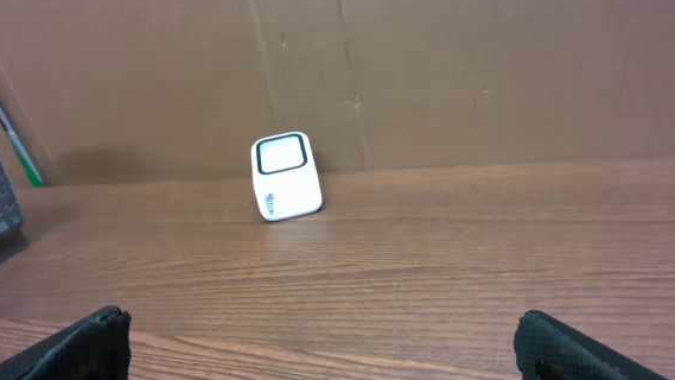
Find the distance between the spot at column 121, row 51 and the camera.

27.2 inches

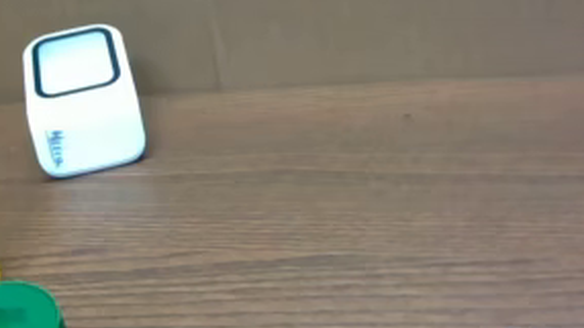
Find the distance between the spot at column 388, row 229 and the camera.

17.1 inches

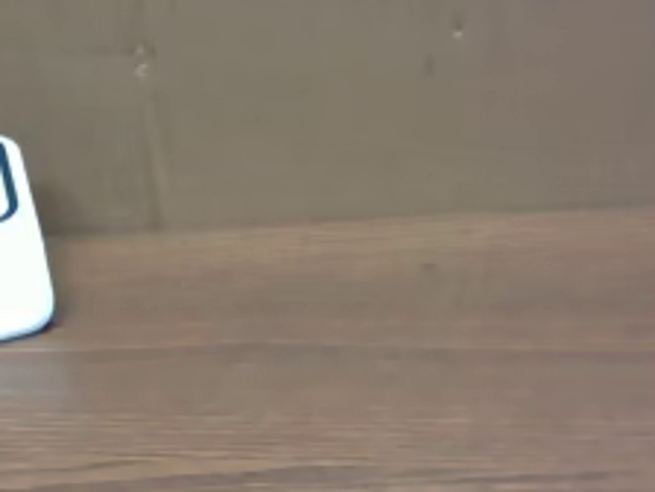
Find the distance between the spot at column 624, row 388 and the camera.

17.9 inches

